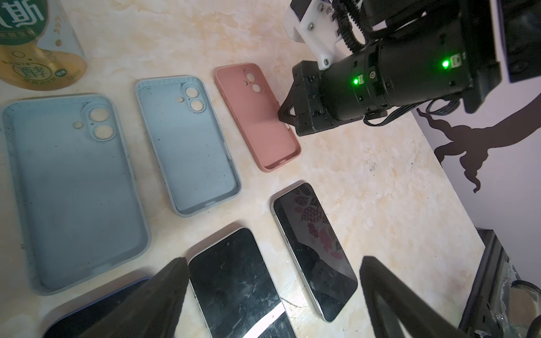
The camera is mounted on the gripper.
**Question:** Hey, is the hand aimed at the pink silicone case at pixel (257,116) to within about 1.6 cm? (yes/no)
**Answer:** no

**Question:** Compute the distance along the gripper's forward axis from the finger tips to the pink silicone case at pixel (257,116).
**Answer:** 20.9 cm

